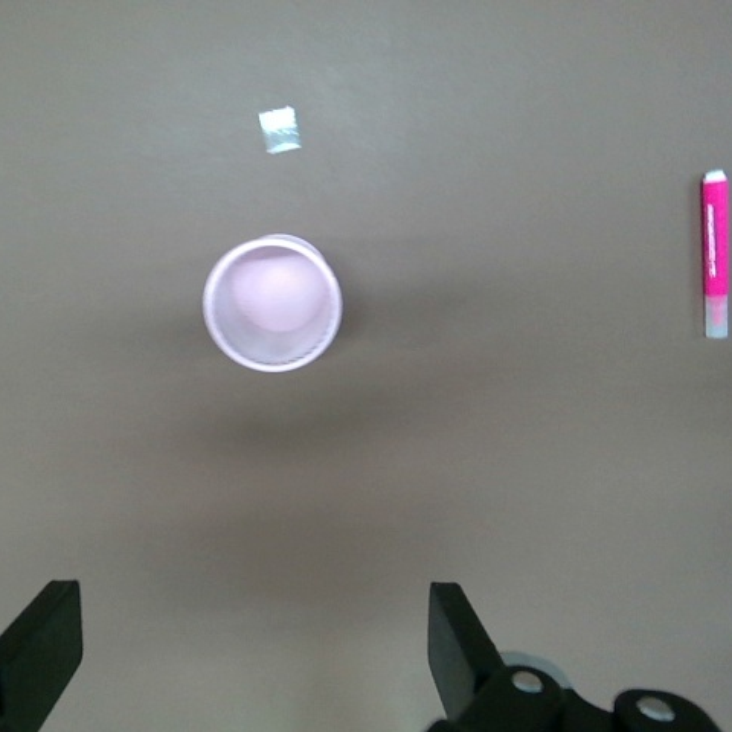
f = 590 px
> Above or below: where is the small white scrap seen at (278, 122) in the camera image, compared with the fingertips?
above
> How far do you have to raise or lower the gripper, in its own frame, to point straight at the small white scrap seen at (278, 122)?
22.6 centimetres up
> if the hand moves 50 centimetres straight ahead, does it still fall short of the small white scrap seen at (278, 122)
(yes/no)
no
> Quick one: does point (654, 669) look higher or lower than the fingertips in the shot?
lower
